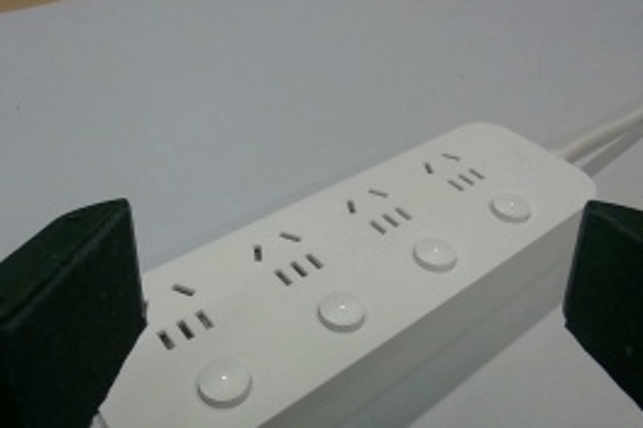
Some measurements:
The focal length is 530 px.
Edge to edge, how wide is the round white button seen at (226, 380)?
[A] 1.4 cm
[B] 2.7 cm
Answer:
A
So how far away from us is the power strip in this picture?
[A] 16.5 cm
[B] 33.7 cm
Answer:
A
Tell me the distance from the viewpoint to the round white button seen at (226, 380).
[A] 27.9 cm
[B] 53.7 cm
[C] 7.5 cm
[D] 14.5 cm
Answer:
D
